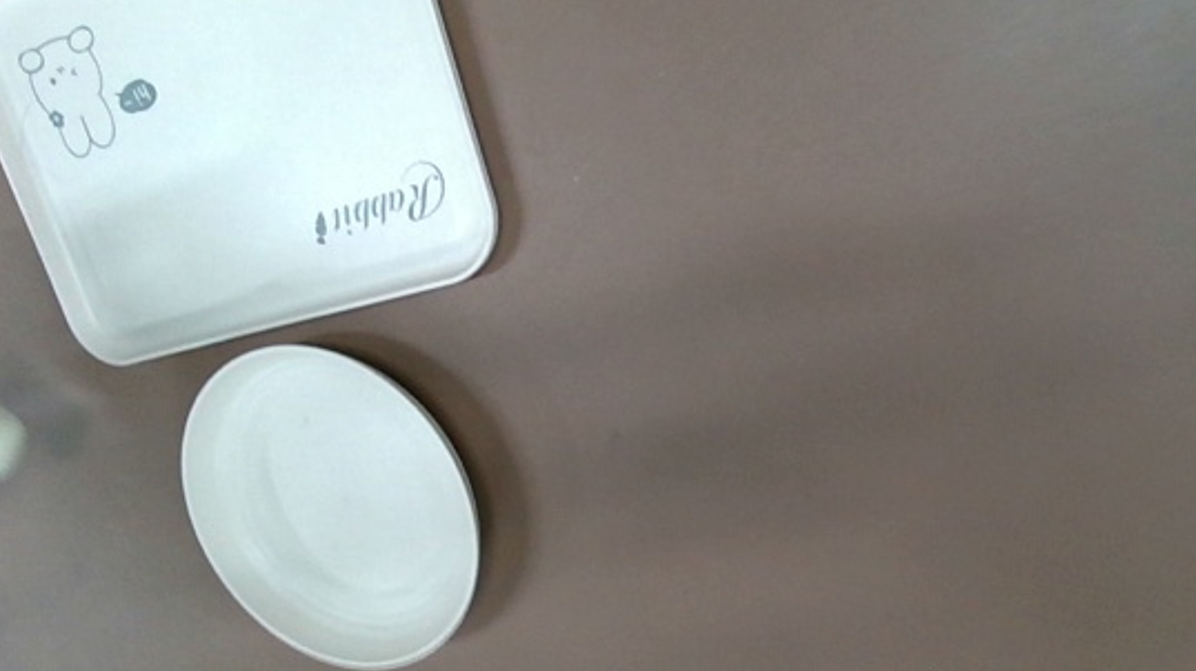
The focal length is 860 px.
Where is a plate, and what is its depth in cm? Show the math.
Location: (330, 505)
Endpoints: (208, 382), (455, 629)
Span in pixels = √((455 − 208)² + (629 − 382)²) = 349 px
Real span ≈ 19.9 cm
Depth = focal length × real span / span in pixels = 860 × 19.9 / 349 = 49.0 cm
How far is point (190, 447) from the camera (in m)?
0.504
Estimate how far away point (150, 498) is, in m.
0.555
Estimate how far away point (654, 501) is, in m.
0.447
